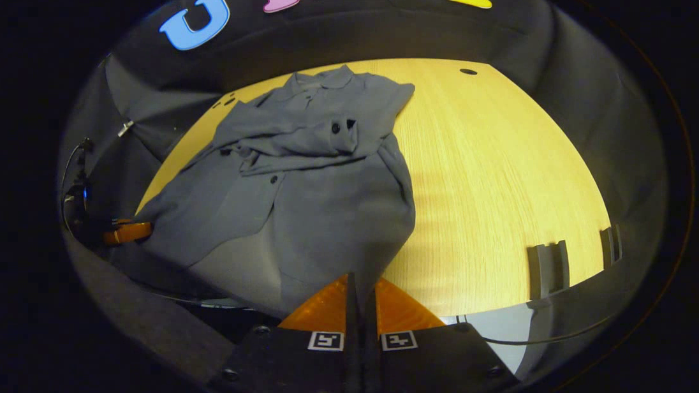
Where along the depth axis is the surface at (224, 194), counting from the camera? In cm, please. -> 28.5 cm
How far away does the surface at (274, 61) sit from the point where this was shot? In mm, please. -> 535 mm
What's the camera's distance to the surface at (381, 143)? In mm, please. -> 290 mm
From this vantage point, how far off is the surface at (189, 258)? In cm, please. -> 21.5 cm
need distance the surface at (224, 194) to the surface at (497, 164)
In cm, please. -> 42.4 cm
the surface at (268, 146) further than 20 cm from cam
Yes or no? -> yes
